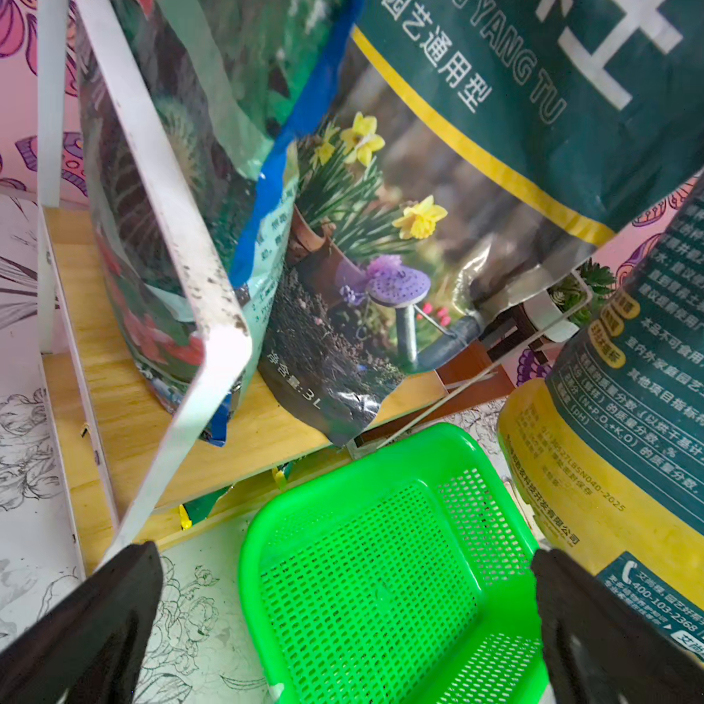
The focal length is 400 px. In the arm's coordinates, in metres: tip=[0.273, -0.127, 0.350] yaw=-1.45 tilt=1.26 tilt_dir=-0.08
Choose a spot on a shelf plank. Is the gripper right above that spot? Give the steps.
Shelf plank: at (272, 438)
Spot straight below the gripper: (121, 677)
Gap right in the image ≈ 0.024 m
Gap up in the image ≈ 0.104 m
Image right, in the arm's axes = (cos(yaw), sin(yaw)) = (cos(-1.45), sin(-1.45)) = (0.121, -0.993)
Image up, in the arm's axes = (-sin(yaw), cos(yaw)) = (0.993, 0.121)
Move = gap right × image right + gap up × image up = 0.024 × (0.121, -0.993) + 0.104 × (0.993, 0.121) = (0.106, -0.011) m
Target = tip + move = (0.273, -0.127) + (0.106, -0.011) = (0.379, -0.138) m
Length of the move = √(0.106² + (-0.011)²) = 0.107 m
Lined up (within 0.02 m)? 0.107 ≥ 0.02, so no
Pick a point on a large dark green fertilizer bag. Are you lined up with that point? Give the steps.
Large dark green fertilizer bag: at (518, 121)
Spot straight below the gripper: (121, 677)
Gap right in the image ≈ 0.038 m
Gap up in the image ≈ 0.144 m
Image right, in the arm's axes = (cos(yaw), sin(yaw)) = (cos(-1.45), sin(-1.45)) = (0.121, -0.993)
Image up, in the arm's axes = (-sin(yaw), cos(yaw)) = (0.993, 0.121)
Move = gap right × image right + gap up × image up = 0.038 × (0.121, -0.993) + 0.144 × (0.993, 0.121) = (0.148, -0.020) m
Target = tip + move = (0.273, -0.127) + (0.148, -0.020) = (0.421, -0.147) m
Length of the move = √(0.148² + (-0.020)²) = 0.149 m
Lined up (within 0.02 m)? 0.149 ≥ 0.02, so no
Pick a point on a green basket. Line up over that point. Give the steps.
Green basket: at (389, 582)
Spot straight below the gripper: (121, 677)
Gap right in the image ≈ 0.264 m
Gap up in the image ≈ 0.092 m
Image right, in the arm's axes = (cos(yaw), sin(yaw)) = (cos(-1.45), sin(-1.45)) = (0.121, -0.993)
Image up, in the arm's axes = (-sin(yaw), cos(yaw)) = (0.993, 0.121)
Move = gap right × image right + gap up × image up = 0.264 × (0.121, -0.993) + 0.092 × (0.993, 0.121) = (0.123, -0.251) m
Target = tip + move = (0.273, -0.127) + (0.123, -0.251) = (0.396, -0.378) m
Length of the move = √(0.123² + (-0.251)²) = 0.280 m
Lined up before the move (within 0.02 m)? 0.280 ≥ 0.02, so no
